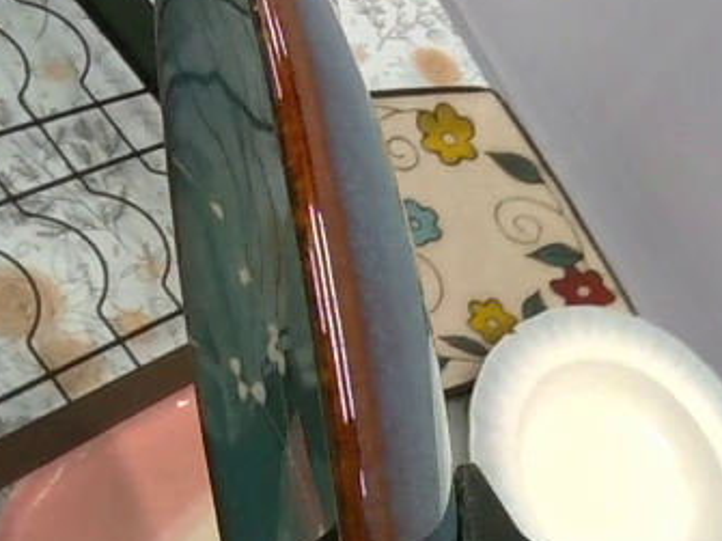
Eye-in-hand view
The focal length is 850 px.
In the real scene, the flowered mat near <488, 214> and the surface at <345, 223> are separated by 481 millimetres, point to point.
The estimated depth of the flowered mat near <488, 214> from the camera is 564 millimetres.
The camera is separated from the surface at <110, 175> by 477 millimetres.
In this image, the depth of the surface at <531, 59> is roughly 666 millimetres.
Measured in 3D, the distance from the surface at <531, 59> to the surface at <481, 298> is 237 millimetres.
